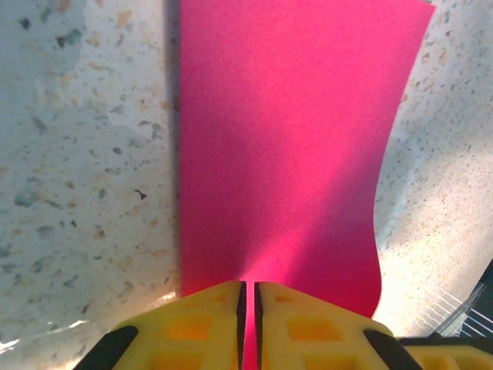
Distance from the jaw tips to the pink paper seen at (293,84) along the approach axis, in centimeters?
It's 1.8cm.

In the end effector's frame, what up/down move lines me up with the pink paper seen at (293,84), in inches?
It's 2.4in up.

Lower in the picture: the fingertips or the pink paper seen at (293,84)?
The fingertips are lower in the picture.

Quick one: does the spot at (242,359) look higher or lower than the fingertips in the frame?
The spot at (242,359) is lower in the frame.

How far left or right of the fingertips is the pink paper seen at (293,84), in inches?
0.4in to the right, approximately.

